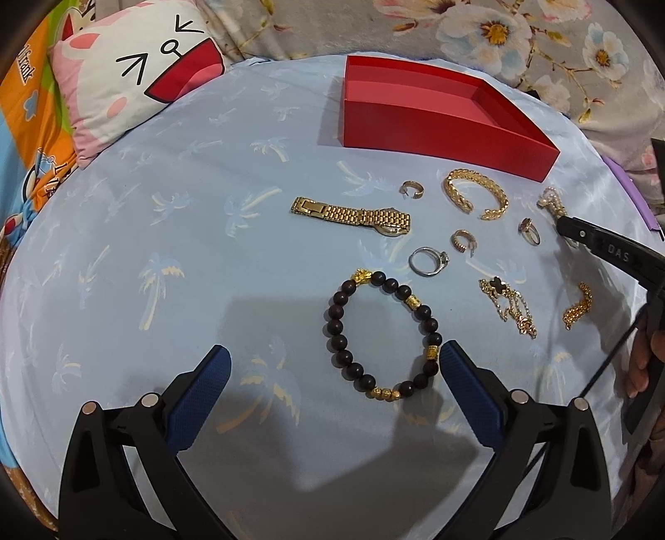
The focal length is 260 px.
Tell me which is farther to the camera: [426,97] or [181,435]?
[426,97]

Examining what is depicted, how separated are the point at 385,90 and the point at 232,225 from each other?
32.6 cm

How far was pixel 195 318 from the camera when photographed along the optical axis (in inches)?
5.08

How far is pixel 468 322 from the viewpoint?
0.129 metres

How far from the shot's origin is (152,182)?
199mm

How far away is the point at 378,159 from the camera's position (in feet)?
0.691

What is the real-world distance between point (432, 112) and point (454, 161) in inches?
2.34

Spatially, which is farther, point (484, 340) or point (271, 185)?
point (271, 185)

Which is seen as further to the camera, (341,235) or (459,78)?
(459,78)

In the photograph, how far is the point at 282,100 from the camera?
292 millimetres

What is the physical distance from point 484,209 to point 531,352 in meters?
0.111

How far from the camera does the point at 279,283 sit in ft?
0.466

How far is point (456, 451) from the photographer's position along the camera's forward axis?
0.091 meters

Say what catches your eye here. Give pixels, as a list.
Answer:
- bead bracelet (385, 337)

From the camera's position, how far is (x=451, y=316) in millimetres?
131

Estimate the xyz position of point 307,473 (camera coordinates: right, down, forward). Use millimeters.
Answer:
(-11, 93, 89)

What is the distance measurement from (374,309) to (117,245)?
0.208 m

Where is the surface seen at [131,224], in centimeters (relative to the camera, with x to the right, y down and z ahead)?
(-17.5, -3.9, 16.9)
